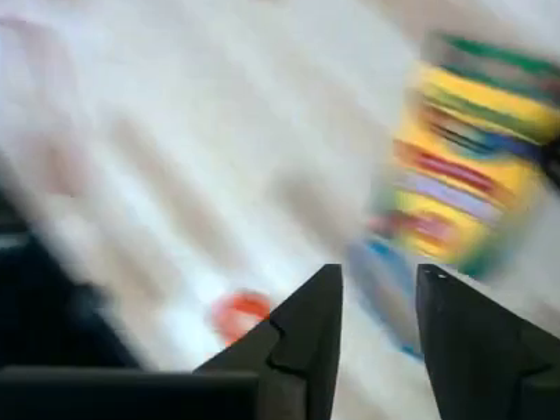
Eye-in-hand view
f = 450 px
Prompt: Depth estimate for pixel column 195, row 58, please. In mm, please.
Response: 317 millimetres

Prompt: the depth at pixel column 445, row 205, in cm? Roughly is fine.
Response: 23 centimetres

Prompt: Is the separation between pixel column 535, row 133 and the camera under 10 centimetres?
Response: no

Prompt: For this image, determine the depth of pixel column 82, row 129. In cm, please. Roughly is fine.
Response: 41 centimetres

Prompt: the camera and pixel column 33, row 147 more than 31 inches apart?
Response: no

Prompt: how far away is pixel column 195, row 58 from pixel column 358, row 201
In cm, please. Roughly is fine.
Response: 15 centimetres

